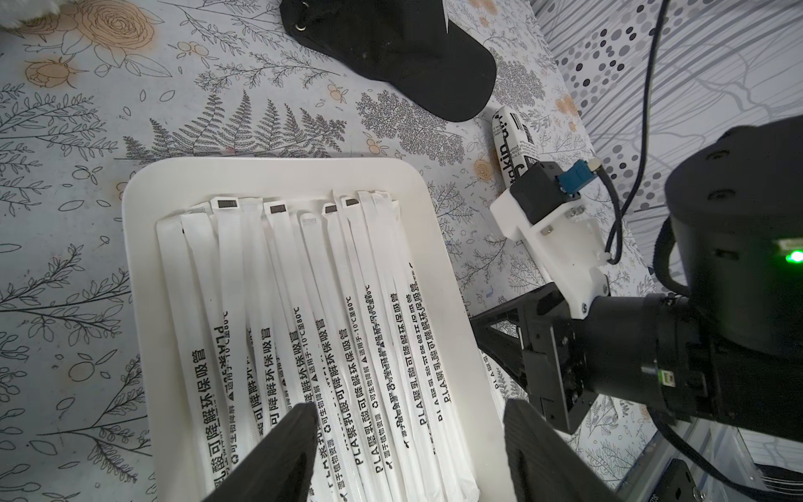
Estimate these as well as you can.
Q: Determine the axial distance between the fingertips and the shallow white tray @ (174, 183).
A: Around 9.8 centimetres to go.
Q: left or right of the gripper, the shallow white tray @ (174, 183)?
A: Left.
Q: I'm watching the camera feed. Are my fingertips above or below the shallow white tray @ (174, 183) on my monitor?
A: In the image, the fingertips are below the shallow white tray @ (174, 183).
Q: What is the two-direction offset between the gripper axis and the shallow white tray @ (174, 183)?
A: Shift 13.2 centimetres to the left and 4.8 centimetres up.
